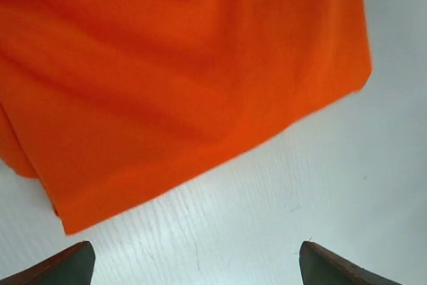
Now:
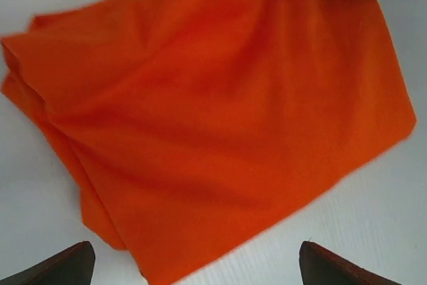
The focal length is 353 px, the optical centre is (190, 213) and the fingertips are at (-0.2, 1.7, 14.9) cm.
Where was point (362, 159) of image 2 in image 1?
[318, 102]
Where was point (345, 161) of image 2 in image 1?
[301, 101]
